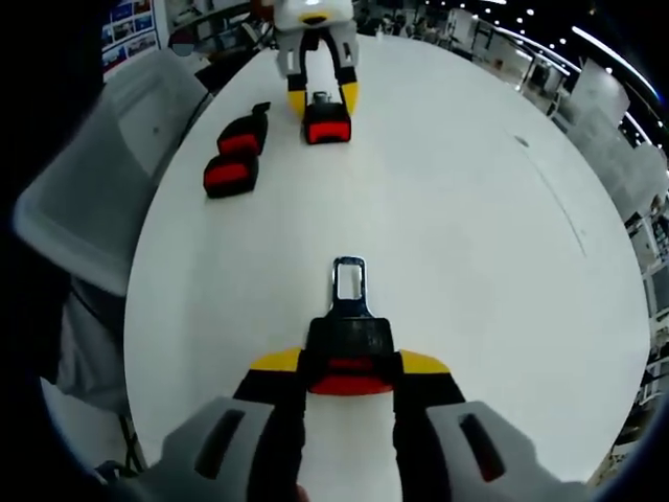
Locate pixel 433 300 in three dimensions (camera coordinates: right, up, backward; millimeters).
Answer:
(67, -32, -150)

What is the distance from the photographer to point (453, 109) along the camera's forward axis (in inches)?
11.91

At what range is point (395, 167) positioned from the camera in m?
0.209

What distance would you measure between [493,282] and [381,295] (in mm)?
103

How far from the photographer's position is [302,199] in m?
0.186

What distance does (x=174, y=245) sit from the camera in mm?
164

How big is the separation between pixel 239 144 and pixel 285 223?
107mm

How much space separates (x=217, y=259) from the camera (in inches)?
6.26

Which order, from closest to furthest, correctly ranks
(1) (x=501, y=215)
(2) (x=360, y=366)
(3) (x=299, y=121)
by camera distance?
(2) (x=360, y=366), (1) (x=501, y=215), (3) (x=299, y=121)

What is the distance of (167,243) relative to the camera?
0.539 feet

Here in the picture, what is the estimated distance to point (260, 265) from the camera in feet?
0.519

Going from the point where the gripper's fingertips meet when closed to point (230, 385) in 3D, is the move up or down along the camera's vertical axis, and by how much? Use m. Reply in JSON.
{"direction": "down", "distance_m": 0.026}

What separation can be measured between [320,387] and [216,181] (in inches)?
7.16

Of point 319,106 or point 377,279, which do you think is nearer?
point 377,279

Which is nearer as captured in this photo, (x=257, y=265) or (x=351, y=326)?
(x=351, y=326)

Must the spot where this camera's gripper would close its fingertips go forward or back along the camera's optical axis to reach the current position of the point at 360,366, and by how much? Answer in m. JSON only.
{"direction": "back", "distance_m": 0.019}

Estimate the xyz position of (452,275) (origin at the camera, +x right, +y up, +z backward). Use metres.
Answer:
(0.087, -0.015, -0.159)

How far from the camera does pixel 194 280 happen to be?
15.0 centimetres

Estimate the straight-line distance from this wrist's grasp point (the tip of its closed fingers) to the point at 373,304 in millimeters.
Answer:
41

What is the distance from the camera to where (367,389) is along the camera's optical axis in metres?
0.105

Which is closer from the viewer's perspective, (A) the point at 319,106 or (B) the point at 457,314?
(B) the point at 457,314

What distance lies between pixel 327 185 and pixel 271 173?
0.198 feet

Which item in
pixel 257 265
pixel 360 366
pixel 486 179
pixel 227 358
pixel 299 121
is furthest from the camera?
pixel 299 121

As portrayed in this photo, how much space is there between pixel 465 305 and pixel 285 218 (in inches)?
6.30

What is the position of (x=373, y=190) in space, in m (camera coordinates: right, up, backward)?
(0.029, 0.060, -0.193)

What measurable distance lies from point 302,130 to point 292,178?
0.294 feet

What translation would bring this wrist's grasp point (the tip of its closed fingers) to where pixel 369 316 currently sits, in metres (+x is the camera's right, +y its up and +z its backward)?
(0.013, 0.025, -0.006)
